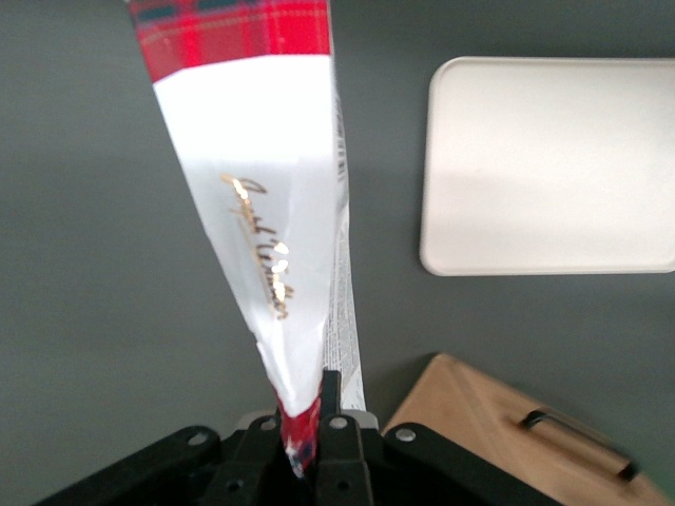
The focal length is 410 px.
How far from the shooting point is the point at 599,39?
476 millimetres

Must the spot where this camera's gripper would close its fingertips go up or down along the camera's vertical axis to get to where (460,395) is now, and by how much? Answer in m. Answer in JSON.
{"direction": "down", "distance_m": 0.117}

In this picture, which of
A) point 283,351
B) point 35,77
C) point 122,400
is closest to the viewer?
point 283,351

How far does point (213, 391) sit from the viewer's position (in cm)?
58.8

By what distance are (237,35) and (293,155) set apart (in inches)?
0.91

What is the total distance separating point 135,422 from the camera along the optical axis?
0.597 meters

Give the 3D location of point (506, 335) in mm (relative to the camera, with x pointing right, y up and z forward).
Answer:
(238, -110, 583)

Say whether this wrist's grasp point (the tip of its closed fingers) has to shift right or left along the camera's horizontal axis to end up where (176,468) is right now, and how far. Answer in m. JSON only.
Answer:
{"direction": "left", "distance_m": 0.027}

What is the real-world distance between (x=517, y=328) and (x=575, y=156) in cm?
24.2

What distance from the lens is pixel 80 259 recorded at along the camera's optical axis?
0.522m

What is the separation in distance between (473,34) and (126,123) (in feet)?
1.367

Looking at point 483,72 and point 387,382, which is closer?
point 483,72

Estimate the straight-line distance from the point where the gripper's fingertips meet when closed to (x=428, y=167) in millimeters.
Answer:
400

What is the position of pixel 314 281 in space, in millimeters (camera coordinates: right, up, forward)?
(-6, -5, 91)

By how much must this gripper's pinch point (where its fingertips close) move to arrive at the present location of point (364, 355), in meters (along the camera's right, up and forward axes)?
(0.046, -0.086, 0.419)

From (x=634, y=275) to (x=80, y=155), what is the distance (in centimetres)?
73.7

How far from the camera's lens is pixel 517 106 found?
49.2 centimetres

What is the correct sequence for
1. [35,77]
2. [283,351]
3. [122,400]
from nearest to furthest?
[283,351] → [35,77] → [122,400]

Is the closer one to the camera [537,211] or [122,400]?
[537,211]

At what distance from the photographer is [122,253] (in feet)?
1.713

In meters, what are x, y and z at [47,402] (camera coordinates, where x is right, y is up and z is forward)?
(-0.418, -0.205, 0.581)

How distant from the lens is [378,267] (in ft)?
1.787

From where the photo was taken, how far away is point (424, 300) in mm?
562

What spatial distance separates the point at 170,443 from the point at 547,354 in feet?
1.989

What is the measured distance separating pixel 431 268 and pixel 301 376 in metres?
0.467

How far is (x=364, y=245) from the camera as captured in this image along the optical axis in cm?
53.5

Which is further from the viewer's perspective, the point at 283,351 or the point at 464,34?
the point at 464,34
